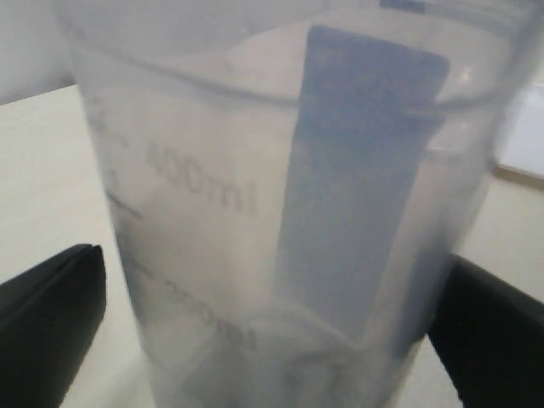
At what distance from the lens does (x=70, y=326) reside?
10.1cm

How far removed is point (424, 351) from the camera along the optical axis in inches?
6.44

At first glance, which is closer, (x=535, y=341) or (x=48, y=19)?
(x=535, y=341)

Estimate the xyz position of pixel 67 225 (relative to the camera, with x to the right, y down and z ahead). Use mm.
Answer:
(-105, 21, 218)

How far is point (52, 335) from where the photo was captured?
0.308ft

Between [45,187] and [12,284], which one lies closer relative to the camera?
[12,284]

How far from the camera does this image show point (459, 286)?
102mm

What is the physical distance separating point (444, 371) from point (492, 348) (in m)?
0.078

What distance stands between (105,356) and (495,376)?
13.0cm

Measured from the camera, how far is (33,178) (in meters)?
0.253

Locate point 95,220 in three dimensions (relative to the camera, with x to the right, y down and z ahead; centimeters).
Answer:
(-9.2, 1.9, 22.2)

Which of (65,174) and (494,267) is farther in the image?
(65,174)

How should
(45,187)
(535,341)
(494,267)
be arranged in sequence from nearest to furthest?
(535,341)
(494,267)
(45,187)

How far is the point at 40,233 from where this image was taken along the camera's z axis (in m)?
0.213

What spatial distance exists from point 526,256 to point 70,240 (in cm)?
22.4

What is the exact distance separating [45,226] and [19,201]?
0.102ft

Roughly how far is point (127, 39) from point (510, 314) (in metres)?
0.308

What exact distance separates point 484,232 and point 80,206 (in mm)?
218

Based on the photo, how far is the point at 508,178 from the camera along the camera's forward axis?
268 mm

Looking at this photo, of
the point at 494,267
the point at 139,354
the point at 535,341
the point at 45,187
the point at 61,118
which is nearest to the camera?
the point at 535,341

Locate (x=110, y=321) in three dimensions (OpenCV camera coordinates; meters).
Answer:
(-0.064, 0.055, 0.169)

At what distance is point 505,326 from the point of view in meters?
0.085

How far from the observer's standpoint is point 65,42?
376 mm
